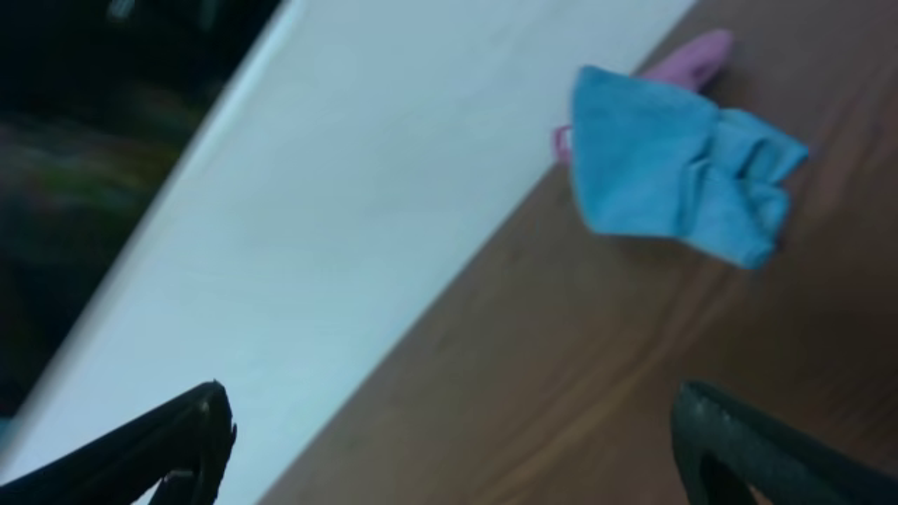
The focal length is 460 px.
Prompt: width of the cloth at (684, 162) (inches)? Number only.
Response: 6.5

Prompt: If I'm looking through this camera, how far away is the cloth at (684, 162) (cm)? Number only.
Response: 34.5

